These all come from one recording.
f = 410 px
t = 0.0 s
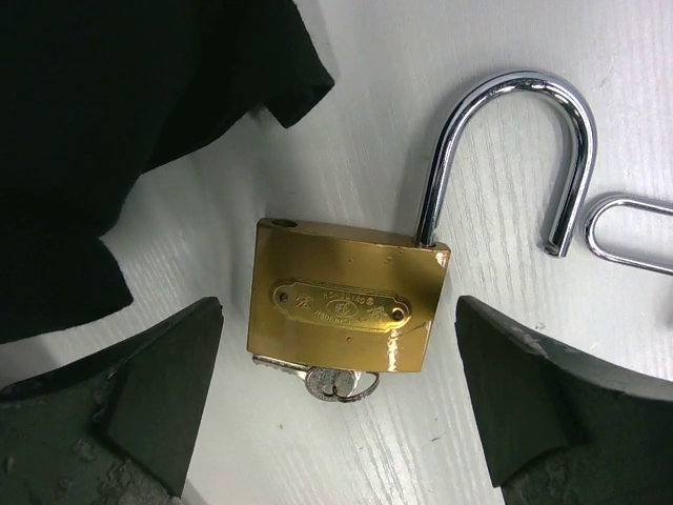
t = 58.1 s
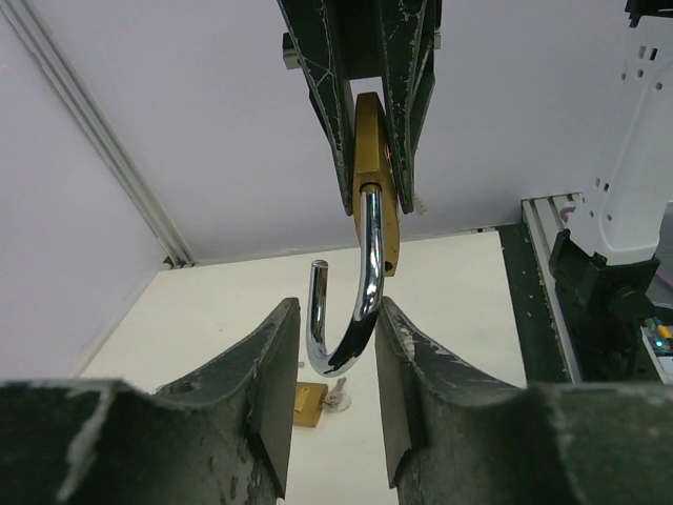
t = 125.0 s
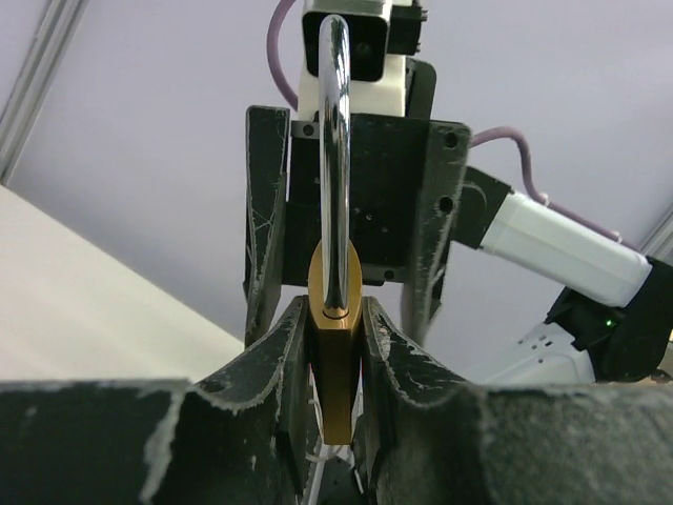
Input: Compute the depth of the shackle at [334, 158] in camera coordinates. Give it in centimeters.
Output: 11.2
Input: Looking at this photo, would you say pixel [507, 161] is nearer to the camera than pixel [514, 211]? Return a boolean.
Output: False
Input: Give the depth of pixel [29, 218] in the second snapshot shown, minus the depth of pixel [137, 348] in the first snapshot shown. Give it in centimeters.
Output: 55.1
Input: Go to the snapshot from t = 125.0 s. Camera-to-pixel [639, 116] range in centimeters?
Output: 63.8
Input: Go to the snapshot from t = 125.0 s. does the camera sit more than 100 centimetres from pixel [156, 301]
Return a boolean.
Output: False
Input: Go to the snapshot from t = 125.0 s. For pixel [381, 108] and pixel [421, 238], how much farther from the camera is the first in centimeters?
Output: 5.5
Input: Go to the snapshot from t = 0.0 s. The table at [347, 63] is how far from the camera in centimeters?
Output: 13.2
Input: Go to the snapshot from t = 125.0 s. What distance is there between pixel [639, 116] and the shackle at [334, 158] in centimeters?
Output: 72.9
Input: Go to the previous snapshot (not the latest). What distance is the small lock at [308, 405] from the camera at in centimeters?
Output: 50.1
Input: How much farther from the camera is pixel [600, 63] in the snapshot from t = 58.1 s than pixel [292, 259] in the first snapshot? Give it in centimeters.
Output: 42.6
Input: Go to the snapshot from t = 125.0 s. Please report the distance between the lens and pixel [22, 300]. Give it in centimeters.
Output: 48.4
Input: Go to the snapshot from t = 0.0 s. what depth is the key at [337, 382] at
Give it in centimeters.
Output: 16.2
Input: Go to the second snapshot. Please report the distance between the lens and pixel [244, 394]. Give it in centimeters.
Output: 6.9
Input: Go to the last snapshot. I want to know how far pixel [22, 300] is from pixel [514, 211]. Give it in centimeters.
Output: 55.1
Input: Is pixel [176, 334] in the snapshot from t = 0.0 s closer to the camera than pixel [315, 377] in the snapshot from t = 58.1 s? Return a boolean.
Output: True
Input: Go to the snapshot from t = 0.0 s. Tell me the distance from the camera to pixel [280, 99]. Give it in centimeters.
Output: 12.3
